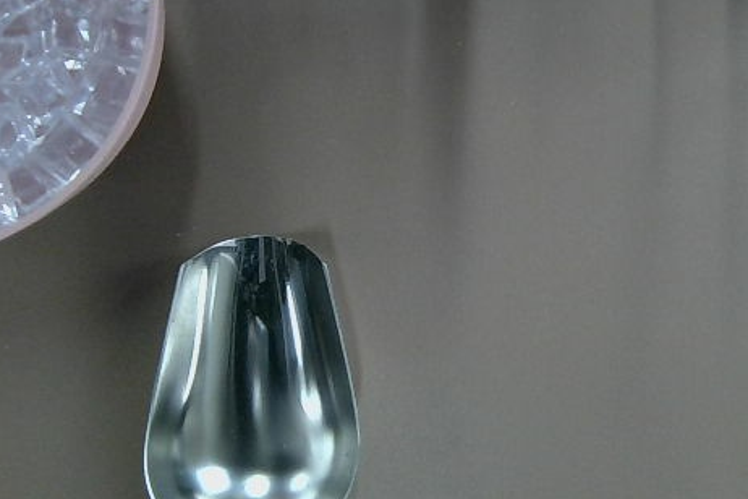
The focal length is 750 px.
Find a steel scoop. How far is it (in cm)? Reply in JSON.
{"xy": [253, 399], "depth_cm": 35.1}
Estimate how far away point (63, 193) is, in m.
0.281
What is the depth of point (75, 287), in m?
0.370
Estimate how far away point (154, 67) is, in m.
0.294
